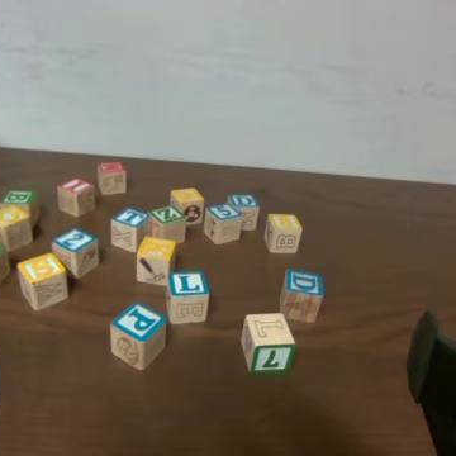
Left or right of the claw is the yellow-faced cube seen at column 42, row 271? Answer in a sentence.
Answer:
The lateral correction needed for the yellow-faced cube seen at column 42, row 271 is to the left.
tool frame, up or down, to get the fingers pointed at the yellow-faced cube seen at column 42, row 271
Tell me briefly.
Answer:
It's down in the gripper's frame.
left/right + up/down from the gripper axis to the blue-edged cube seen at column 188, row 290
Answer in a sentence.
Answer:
The gripper should go 1.1 cm to the left and 10.8 cm down.
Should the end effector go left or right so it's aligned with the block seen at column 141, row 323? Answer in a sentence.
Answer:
In the photo, the block seen at column 141, row 323 is found to the left of the gripper.
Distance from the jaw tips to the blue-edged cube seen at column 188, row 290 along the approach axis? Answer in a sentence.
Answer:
Only counting the approach direction, the blue-edged cube seen at column 188, row 290 is forward of the fingertip plane by 20.0 cm.
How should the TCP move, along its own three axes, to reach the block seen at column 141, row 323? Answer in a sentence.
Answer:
Move the gripper 4.2 cm to the left, 10.9 cm down and 16.0 cm forward.
